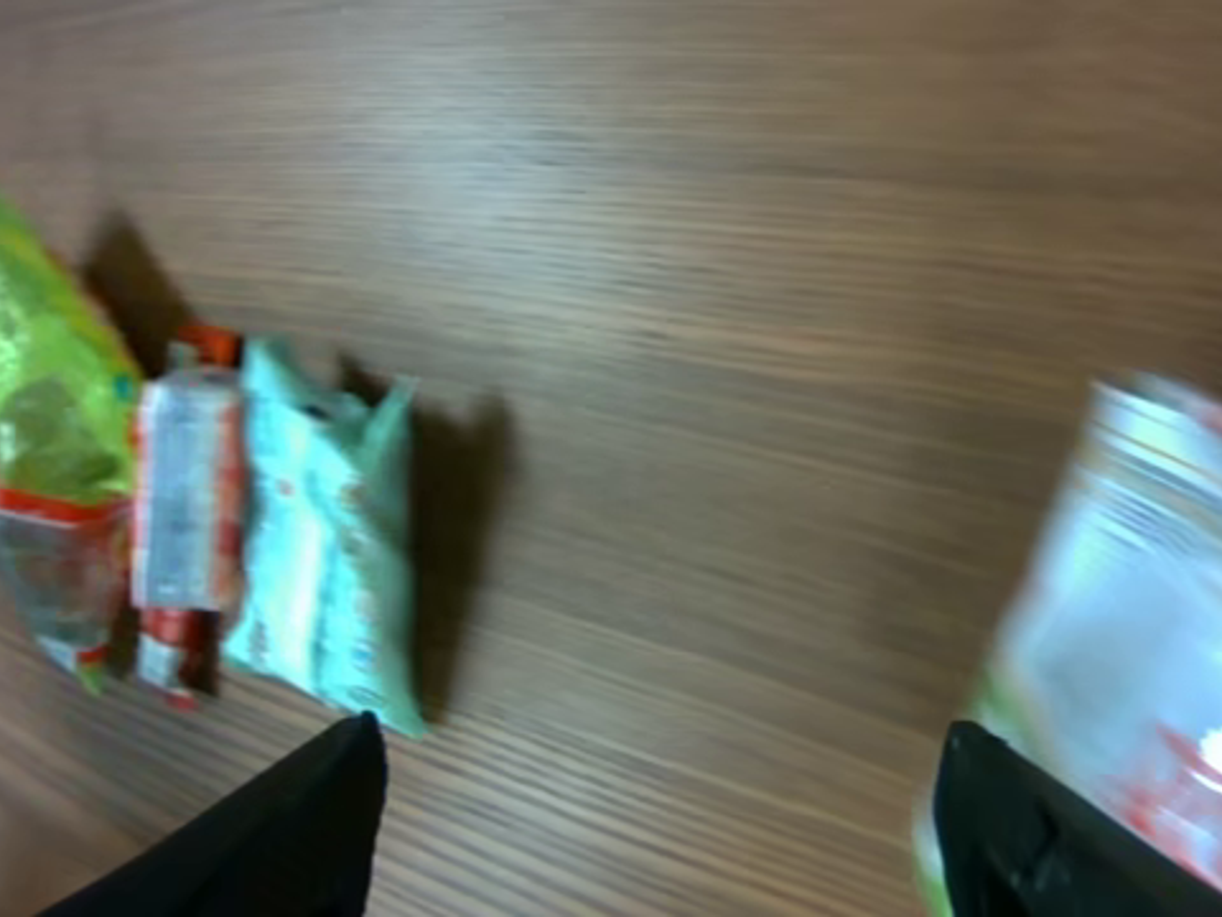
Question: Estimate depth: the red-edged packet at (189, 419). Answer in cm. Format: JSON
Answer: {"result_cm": 25.5}

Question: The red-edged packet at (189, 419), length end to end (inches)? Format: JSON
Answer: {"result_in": 5.9}

